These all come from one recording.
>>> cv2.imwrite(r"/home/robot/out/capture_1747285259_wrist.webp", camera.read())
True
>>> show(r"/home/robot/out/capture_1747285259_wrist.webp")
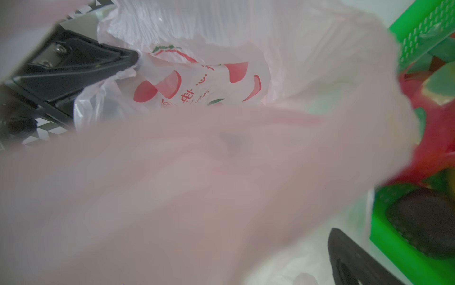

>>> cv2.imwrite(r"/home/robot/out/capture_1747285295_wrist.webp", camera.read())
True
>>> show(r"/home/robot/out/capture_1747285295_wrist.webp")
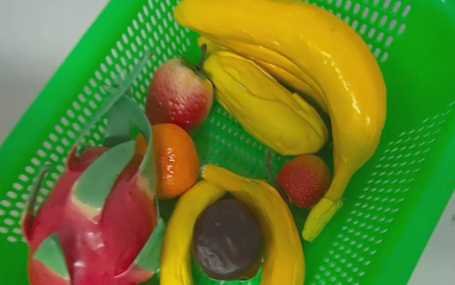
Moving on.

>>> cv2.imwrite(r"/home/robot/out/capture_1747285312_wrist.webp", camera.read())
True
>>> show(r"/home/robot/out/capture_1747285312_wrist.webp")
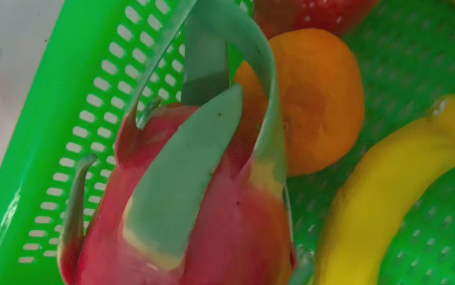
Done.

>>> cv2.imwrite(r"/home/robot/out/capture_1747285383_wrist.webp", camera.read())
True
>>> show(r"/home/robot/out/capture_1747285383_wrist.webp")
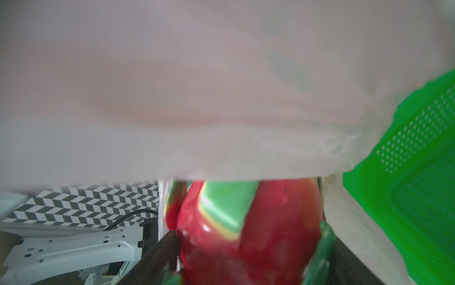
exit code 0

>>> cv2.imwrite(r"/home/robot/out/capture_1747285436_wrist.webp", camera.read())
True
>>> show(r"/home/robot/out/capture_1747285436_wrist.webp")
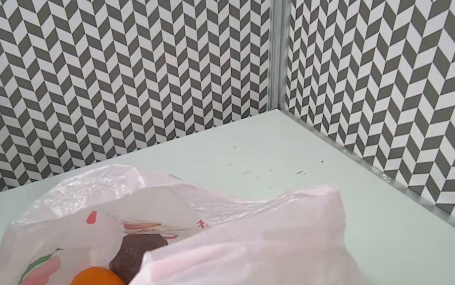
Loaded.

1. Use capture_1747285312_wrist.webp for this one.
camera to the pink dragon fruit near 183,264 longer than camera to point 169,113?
No.
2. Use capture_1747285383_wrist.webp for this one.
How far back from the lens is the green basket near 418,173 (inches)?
8.9 inches.
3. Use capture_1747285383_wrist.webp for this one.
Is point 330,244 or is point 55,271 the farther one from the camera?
Point 55,271.
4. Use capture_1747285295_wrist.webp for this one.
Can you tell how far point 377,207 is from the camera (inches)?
9.8 inches.
